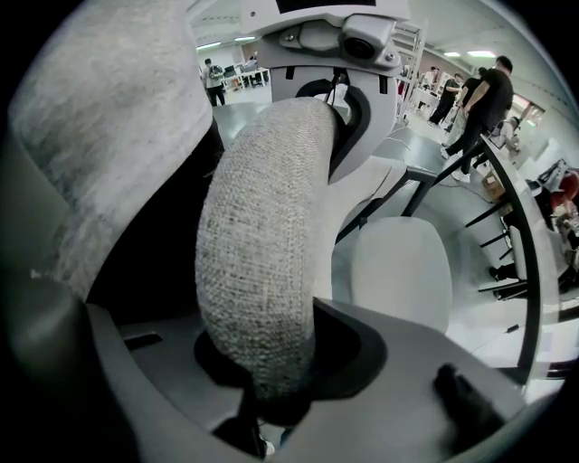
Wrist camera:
Checking: how far is the point at (x=205, y=236) from my camera right now? No need to be exact. Tell me briefly.
The camera is 8 cm from the point at (x=205, y=236).
what is distance of the point at (x=351, y=135) to the camera
No need to be exact. Tell me briefly.
Its depth is about 11 cm.
Is it more than 10 cm from the camera to the point at (x=265, y=254)? Answer yes or no.
no
Find the distance between the point at (x=212, y=223) and the camera. No need to be exact. Tell me briefly.
It's roughly 8 cm from the lens.
I need to know if the point at (x=296, y=234) is closer than 20 cm to the camera. Answer yes or no.
yes
Now determine: the point at (x=373, y=147) or the point at (x=401, y=146), which is farther from the camera? Tell me briefly.
Probably the point at (x=401, y=146).
Find the distance between the point at (x=401, y=146) and the point at (x=265, y=254). No need to be exact. Tell me briefly.
That's roughly 222 cm.
